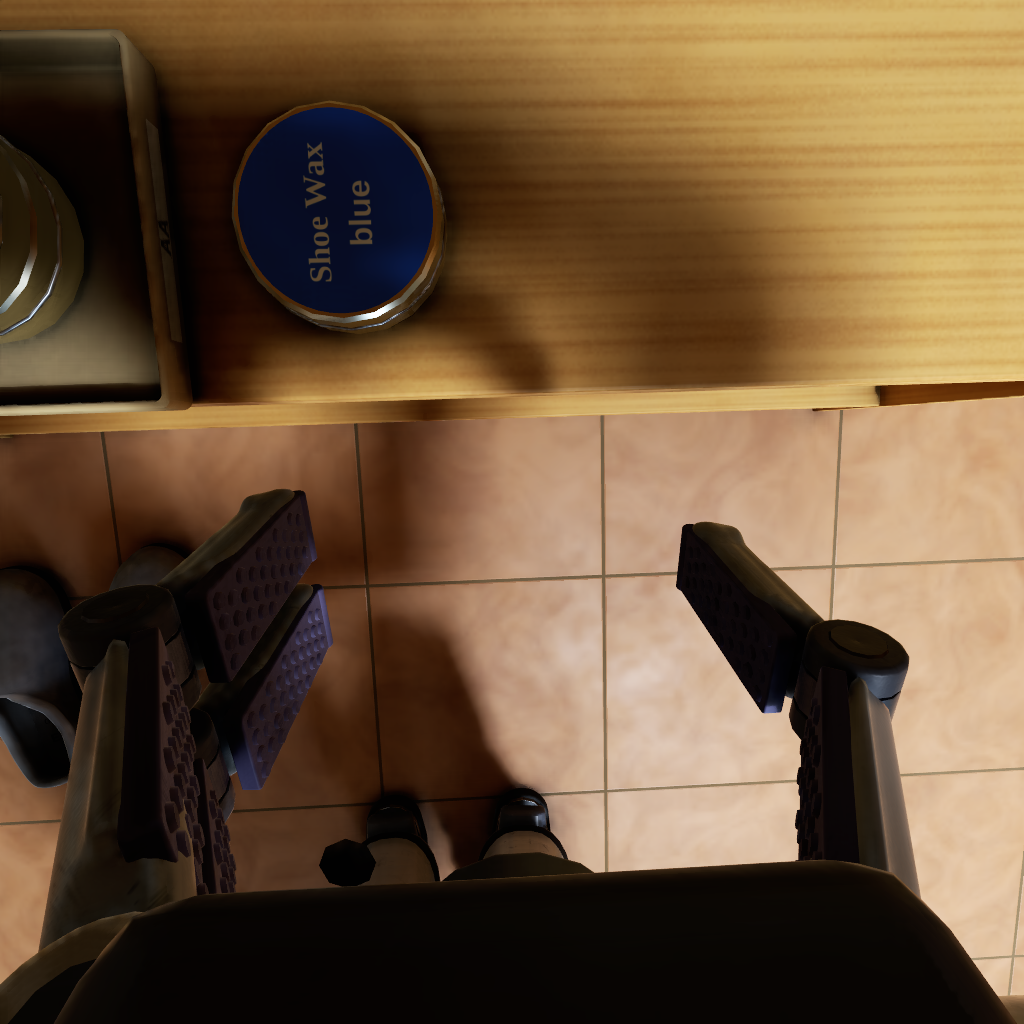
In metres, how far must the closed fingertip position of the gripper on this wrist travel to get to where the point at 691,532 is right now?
0.048

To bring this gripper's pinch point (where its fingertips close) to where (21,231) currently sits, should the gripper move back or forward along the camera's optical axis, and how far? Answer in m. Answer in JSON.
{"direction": "forward", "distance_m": 0.045}

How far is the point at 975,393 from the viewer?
1.471 ft

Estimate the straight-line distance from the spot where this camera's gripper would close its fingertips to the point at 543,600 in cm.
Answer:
57.8

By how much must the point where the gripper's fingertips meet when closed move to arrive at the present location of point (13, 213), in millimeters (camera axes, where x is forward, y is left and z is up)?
(41, 155, 112)

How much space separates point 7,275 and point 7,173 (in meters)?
0.031

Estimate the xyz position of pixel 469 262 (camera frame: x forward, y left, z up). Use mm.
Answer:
(213, 17, 98)

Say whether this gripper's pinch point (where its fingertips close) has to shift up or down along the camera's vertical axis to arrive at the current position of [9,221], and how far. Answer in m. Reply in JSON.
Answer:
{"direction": "up", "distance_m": 0.108}

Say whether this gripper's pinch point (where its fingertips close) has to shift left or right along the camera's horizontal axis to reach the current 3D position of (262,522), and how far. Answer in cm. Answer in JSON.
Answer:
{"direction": "left", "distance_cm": 4.9}

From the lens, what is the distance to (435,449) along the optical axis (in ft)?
2.192

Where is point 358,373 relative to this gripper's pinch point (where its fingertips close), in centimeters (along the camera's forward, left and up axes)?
(8.6, 5.9, 7.2)

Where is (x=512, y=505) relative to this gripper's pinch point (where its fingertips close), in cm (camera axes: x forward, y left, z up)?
(55.0, -0.3, 2.5)

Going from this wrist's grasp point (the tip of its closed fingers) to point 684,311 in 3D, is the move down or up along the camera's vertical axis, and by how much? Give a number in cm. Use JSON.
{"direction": "up", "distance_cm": 9.8}

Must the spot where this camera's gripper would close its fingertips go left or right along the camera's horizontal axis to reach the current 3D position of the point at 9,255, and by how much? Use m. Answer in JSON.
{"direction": "left", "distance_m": 0.158}

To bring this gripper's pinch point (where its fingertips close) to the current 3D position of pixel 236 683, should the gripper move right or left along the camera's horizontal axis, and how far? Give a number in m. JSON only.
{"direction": "left", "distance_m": 0.051}

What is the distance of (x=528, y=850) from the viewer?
65.2cm

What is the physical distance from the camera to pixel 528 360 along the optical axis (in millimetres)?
219

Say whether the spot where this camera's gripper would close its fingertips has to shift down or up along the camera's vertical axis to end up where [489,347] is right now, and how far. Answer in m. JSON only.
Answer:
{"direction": "up", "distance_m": 0.083}
